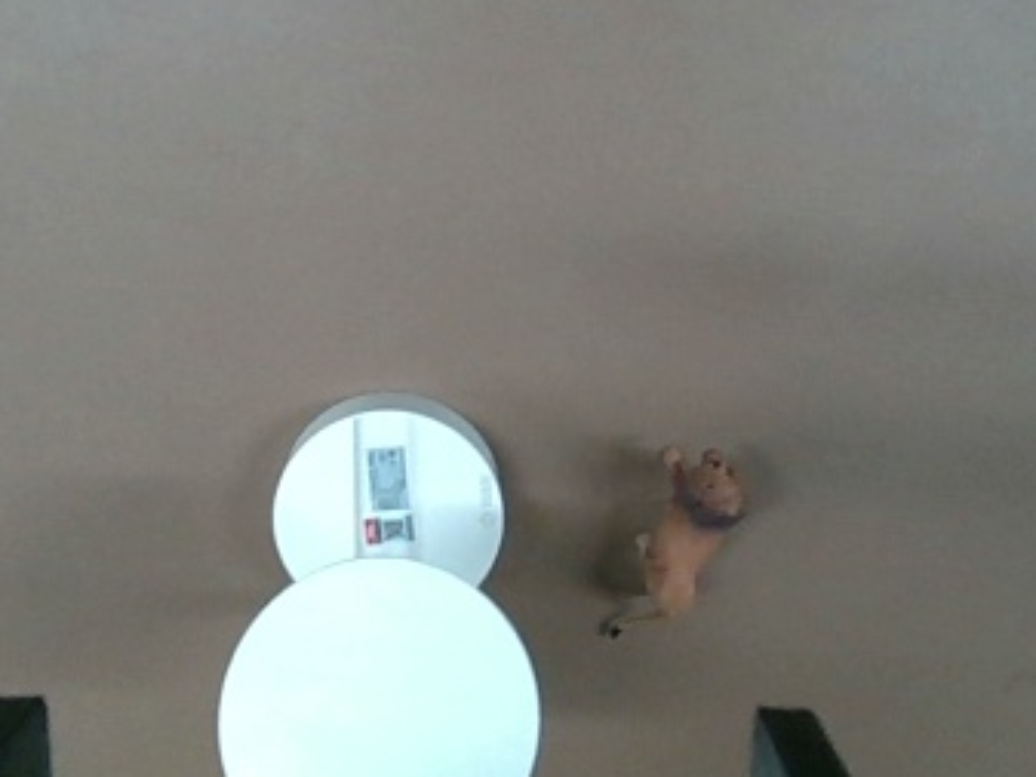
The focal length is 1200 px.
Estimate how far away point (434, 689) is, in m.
0.443
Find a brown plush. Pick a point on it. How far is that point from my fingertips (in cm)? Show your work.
Where the fingertips would meet: pixel (401, 776), depth ~ 16.4 cm
Brown plush: pixel (708, 499), depth ~ 57.4 cm
Forward = object depth - fingertip depth = 57.4 - 16.4 = 41.0 cm
Right of the fingertips ~ 12.2 cm
Down from the fingertips ~ 2.1 cm
Straight-line distance = sqrt(forward**2 + right**2 + down**2) = sqrt(41.0**2 + 12.2**2 + 2.1**2) = 42.8 cm
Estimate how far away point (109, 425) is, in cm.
62.8
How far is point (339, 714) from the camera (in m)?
0.438
